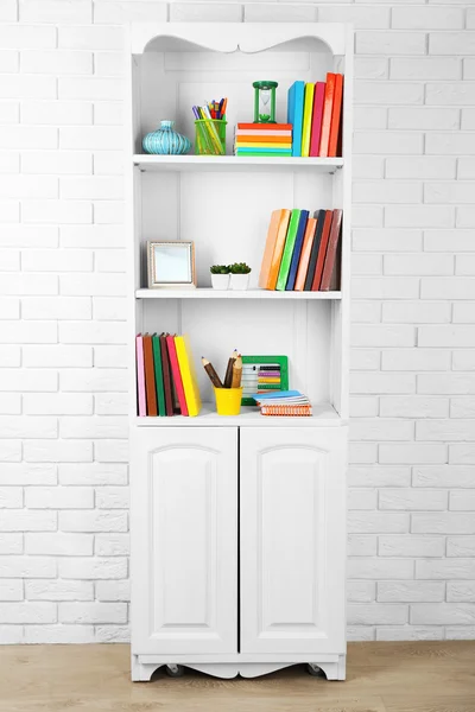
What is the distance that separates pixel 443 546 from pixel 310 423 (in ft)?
2.54

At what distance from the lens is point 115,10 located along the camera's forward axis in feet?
9.20

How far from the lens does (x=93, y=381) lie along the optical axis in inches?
114

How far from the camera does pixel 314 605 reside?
267 centimetres

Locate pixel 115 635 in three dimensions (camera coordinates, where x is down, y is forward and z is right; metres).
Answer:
(0.98, 2.98, -0.43)

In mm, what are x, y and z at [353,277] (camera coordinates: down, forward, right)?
(-268, 2881, 393)

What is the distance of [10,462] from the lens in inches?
115

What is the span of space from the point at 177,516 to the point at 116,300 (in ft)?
2.50

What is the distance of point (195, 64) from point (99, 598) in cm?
185

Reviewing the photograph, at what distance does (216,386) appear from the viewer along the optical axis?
266 cm

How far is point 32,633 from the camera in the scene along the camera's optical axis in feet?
9.72

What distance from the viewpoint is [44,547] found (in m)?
2.95

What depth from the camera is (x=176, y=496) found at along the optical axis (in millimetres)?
2621

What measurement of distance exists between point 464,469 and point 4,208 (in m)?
1.81

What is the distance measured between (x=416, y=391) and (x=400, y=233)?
543 mm

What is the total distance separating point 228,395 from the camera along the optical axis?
262 centimetres

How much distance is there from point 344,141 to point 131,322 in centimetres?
84

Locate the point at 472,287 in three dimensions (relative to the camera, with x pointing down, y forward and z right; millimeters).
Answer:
(-233, 2898, 800)
